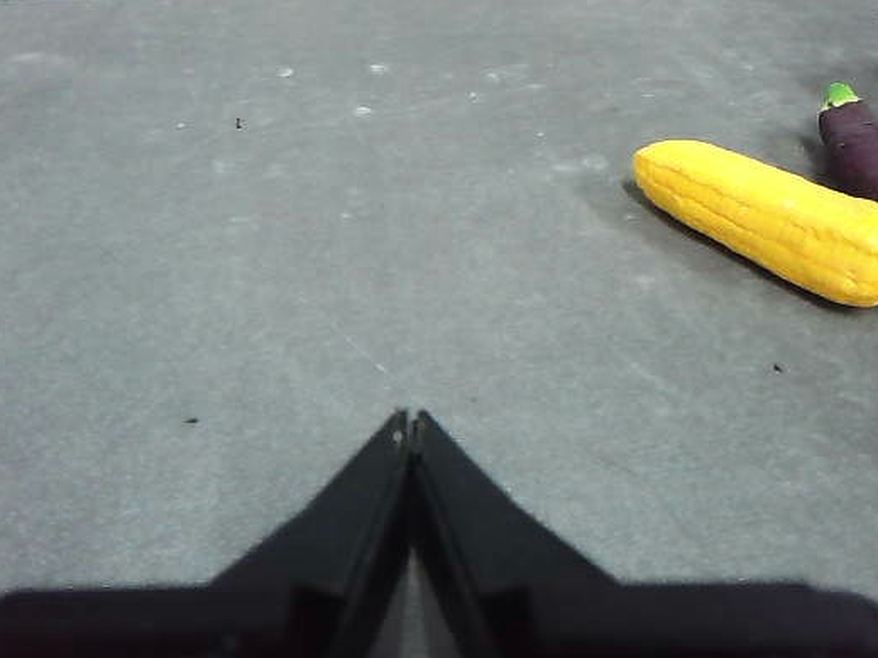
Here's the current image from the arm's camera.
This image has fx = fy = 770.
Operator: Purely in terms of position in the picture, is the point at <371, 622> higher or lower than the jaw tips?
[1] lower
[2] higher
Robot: [1]
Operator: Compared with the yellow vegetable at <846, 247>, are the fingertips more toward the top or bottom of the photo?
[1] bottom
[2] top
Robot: [1]
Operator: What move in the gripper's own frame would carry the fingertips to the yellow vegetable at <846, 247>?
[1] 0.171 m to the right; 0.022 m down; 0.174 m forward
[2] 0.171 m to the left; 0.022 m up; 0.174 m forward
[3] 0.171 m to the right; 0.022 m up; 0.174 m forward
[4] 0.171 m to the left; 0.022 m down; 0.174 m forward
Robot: [1]
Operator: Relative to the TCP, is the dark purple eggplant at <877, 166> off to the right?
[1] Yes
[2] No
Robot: [1]
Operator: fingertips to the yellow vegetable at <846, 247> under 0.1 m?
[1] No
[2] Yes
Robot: [1]
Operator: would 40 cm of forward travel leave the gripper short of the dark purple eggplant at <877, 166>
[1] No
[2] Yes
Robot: [1]
